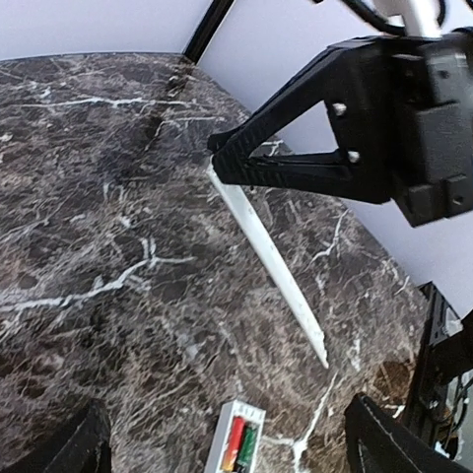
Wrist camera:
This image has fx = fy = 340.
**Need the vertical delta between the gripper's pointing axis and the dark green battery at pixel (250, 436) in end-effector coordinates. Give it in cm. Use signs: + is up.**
-13.9

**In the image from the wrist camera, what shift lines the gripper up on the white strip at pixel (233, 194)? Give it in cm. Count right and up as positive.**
(0.3, 4.0)

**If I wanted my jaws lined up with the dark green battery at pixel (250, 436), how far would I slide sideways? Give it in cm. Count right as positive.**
1.9

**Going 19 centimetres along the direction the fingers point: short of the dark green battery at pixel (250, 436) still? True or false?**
False

